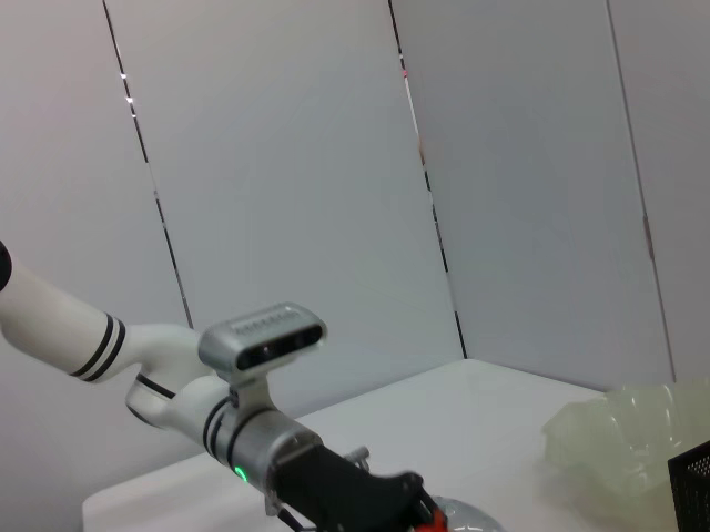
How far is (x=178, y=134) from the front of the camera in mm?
904

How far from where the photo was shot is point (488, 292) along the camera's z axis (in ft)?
3.186

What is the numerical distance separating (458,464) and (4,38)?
29.07 inches

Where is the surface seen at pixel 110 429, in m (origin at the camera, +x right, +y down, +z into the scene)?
(-0.335, 0.215, 0.899)

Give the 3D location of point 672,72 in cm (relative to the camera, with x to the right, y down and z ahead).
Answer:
(28.1, -17.7, 61.5)

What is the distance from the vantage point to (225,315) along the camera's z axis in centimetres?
94.4

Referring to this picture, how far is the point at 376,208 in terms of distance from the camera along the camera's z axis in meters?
1.007

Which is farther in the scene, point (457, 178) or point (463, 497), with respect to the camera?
point (457, 178)

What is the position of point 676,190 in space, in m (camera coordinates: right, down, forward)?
(0.298, -0.074, 0.646)

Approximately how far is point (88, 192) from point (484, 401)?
57.9 cm

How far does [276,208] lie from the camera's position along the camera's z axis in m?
0.956

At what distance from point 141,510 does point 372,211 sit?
0.506 m

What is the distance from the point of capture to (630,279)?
0.727 m

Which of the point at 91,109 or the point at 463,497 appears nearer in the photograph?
the point at 463,497

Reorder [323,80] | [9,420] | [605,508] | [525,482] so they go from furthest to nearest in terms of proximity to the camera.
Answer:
[323,80] > [9,420] > [525,482] > [605,508]

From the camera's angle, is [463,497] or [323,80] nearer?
[463,497]

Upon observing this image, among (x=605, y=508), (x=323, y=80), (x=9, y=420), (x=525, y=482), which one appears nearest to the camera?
(x=605, y=508)

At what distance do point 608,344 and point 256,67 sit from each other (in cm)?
58.5

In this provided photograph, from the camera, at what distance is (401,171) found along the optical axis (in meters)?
1.016

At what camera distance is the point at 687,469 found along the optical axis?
0.385m

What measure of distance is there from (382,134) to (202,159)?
266 millimetres

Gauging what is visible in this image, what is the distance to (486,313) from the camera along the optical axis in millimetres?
992

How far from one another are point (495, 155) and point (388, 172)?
191mm
